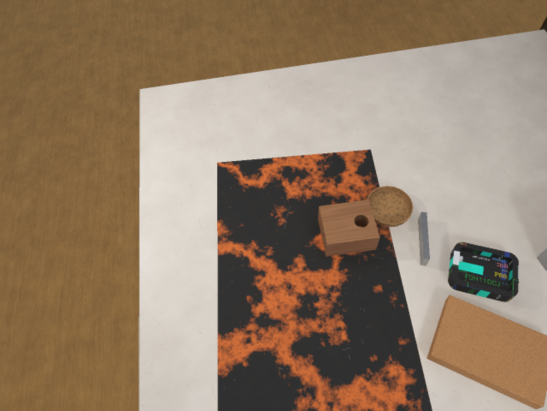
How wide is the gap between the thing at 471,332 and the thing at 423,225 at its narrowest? approx. 0.057 metres
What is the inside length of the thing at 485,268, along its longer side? approx. 0.074 metres
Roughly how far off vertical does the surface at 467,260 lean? approx. 90 degrees
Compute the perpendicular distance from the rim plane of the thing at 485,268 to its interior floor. approx. 0.012 metres
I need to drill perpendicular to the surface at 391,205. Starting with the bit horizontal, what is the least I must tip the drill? approx. 90 degrees
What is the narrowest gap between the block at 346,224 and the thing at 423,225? approx. 0.066 metres
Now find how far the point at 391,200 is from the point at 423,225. approx. 0.073 metres
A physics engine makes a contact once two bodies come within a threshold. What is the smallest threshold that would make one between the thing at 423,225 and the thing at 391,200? approx. 0.012 metres
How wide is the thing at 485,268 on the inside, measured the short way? approx. 0.054 metres
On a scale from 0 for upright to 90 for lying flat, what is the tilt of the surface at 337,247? approx. 1 degree
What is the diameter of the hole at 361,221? approx. 0.022 metres
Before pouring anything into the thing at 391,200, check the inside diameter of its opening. approx. 0.070 metres
